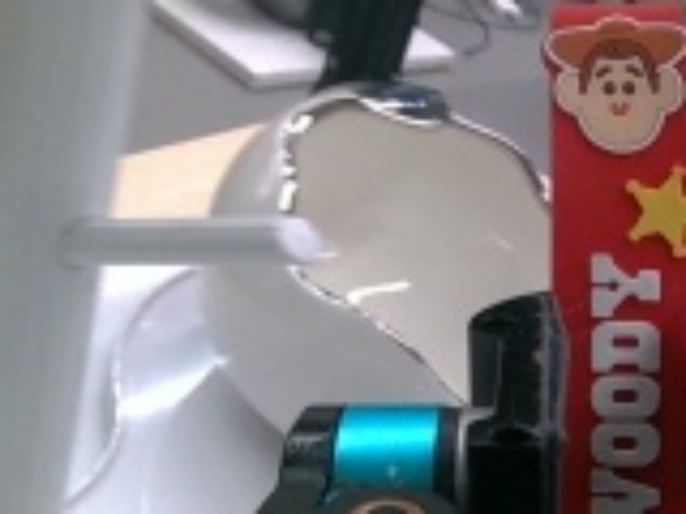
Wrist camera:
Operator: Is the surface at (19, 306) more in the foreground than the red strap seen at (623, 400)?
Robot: no
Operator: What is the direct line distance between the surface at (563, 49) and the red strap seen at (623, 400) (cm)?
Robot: 3.6
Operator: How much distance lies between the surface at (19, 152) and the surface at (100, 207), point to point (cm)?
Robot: 1.5
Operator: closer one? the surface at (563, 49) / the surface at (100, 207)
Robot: surface at (563, 49)
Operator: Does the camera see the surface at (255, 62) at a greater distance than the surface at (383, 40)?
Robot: yes
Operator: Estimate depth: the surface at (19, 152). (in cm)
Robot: 16.0
